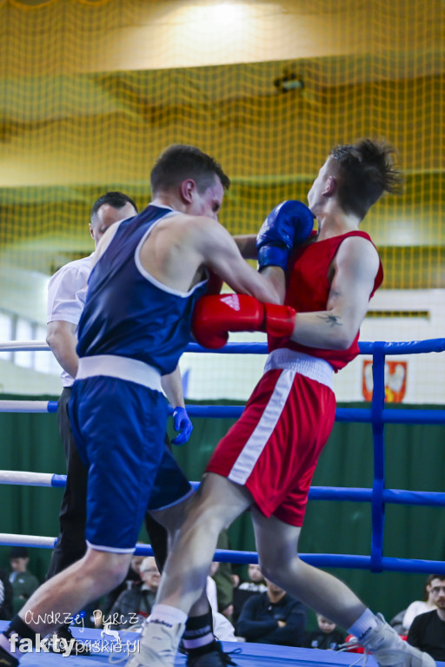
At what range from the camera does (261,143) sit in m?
7.72

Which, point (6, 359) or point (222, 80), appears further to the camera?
point (6, 359)

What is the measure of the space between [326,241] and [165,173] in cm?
51

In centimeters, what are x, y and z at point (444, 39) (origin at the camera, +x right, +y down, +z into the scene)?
(187, -248, 613)

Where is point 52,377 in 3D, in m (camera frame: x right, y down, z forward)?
(-3.06, 0.79, 13.09)

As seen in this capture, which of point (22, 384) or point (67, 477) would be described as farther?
point (22, 384)

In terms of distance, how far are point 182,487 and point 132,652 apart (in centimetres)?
68

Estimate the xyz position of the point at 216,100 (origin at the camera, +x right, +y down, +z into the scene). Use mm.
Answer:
(-58, -2376, 7402)

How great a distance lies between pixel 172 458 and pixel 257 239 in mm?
692

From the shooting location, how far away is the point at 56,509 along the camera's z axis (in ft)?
20.3

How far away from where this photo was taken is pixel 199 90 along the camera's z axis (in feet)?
24.2

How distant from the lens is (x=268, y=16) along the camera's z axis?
6.21 m

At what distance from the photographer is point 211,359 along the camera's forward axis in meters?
11.2

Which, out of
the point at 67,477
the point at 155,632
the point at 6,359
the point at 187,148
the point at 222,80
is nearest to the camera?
the point at 155,632

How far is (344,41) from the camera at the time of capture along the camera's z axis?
6.19m

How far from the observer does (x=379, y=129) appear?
7207 millimetres

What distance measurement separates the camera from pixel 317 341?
6.40ft

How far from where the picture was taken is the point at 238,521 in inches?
235

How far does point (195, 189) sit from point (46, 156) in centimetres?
669

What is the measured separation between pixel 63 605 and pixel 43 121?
23.7 ft

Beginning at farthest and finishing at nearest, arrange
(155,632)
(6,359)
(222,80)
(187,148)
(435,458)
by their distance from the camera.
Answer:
(6,359), (222,80), (435,458), (187,148), (155,632)

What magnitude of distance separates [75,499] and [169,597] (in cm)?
79
